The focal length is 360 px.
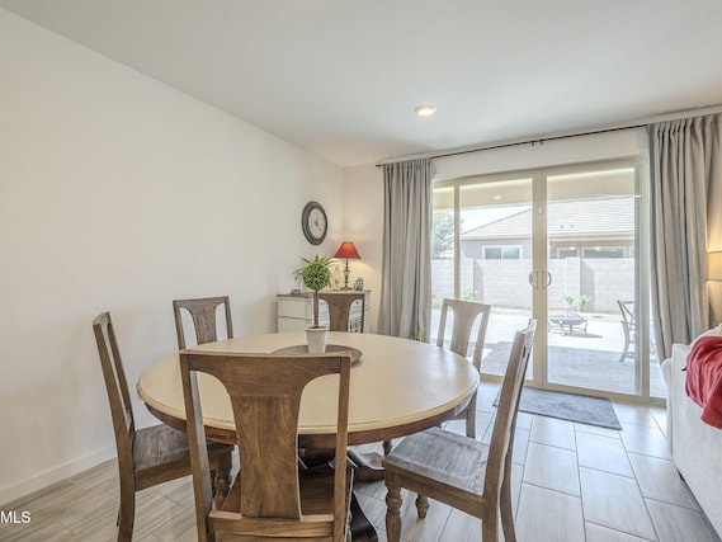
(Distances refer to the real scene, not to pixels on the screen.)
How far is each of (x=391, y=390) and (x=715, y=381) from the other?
129cm

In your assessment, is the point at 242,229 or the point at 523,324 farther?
the point at 523,324

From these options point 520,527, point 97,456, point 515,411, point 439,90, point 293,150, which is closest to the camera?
point 515,411

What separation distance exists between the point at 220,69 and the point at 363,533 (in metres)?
2.67

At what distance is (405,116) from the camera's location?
2.99 meters

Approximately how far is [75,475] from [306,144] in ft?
10.3

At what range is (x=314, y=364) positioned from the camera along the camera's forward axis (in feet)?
2.78

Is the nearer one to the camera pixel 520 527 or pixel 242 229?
pixel 520 527

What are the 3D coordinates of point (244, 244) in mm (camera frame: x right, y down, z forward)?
(-1024, -232, 3074)

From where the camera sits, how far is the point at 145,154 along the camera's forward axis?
2.30m

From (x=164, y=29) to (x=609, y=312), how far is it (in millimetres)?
4013

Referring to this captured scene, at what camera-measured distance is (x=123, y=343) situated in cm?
217

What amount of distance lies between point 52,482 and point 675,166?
470 cm

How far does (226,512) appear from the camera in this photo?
1012 mm

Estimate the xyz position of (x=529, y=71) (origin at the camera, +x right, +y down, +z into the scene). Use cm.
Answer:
(107, -127, 233)

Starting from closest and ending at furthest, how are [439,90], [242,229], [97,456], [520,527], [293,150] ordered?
1. [520,527]
2. [97,456]
3. [439,90]
4. [242,229]
5. [293,150]

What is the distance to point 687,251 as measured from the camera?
292 centimetres

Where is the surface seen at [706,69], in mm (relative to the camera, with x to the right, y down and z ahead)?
(2147, -1260, 2340)

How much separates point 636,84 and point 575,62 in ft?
2.07

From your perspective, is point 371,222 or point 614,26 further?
point 371,222

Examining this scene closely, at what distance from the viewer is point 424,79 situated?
95.2 inches

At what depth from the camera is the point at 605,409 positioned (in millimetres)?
3085

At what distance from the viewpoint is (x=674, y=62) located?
2.26 metres
